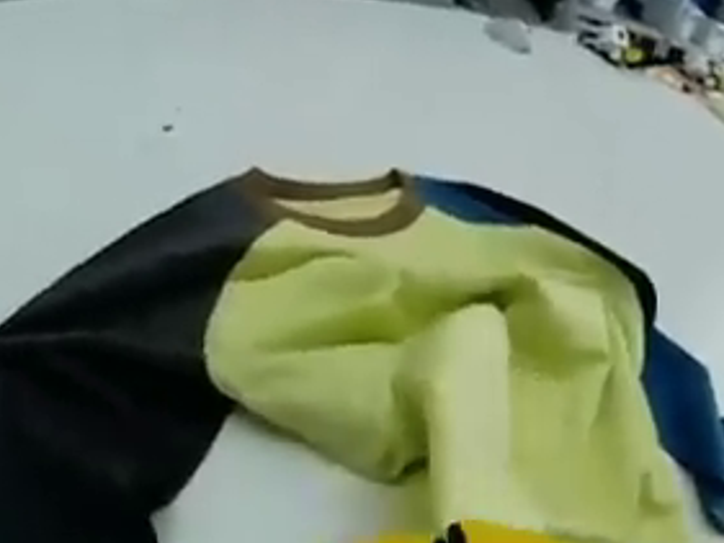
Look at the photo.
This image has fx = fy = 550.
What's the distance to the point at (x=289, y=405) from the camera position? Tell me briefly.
Estimated at 9.4 inches.
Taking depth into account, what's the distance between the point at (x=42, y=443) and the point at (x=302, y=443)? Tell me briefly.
It comes to 4.6 inches.
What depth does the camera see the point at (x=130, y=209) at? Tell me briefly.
About 13.5 inches.
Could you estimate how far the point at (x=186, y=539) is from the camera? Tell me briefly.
7.5 inches from the camera.
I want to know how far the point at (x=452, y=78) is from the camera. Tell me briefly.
About 27.2 inches.
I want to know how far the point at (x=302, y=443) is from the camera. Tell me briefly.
About 9.3 inches.
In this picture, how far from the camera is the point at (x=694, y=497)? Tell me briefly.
9.4 inches, roughly.
